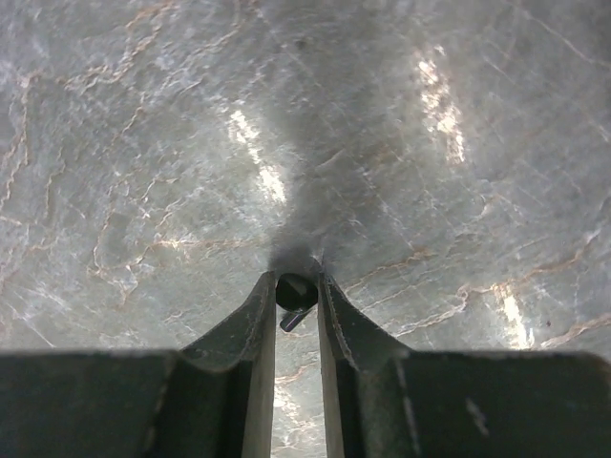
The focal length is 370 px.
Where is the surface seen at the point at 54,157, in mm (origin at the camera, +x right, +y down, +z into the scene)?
(-95, -28, 141)

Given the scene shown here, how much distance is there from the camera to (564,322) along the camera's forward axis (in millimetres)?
148

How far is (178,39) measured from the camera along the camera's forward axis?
0.116 metres

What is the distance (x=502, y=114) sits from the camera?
115 mm

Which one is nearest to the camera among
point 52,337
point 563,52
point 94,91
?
point 563,52

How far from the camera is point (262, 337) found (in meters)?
0.086

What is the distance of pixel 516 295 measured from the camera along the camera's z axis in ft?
0.474

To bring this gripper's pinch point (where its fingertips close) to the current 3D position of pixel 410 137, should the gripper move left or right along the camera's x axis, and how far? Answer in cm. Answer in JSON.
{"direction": "right", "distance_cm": 3.7}

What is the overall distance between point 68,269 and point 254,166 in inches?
4.08

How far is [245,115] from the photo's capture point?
125 millimetres

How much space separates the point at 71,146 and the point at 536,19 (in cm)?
15.8

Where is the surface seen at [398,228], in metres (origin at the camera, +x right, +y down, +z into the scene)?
(0.035, 0.000, 0.137)

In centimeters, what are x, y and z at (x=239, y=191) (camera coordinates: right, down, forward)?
(-2.4, -1.4, 13.9)

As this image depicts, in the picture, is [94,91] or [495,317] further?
[495,317]

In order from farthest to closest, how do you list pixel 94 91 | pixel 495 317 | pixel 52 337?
1. pixel 52 337
2. pixel 495 317
3. pixel 94 91

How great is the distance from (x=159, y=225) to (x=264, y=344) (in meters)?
0.090

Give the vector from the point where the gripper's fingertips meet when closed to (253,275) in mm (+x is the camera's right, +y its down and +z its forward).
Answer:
(-19, -2, 7)

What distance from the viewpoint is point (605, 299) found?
0.141 metres

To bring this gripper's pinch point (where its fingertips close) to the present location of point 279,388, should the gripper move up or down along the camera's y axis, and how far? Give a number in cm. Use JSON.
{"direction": "down", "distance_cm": 5.9}

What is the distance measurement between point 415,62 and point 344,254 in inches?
2.80

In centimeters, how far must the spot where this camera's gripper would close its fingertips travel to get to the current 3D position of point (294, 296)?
0.7

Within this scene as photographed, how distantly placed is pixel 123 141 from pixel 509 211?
0.458 ft

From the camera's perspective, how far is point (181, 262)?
0.516ft

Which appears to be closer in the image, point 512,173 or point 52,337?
point 512,173

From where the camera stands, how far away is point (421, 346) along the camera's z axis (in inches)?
6.41

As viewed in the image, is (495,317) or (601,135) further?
(495,317)
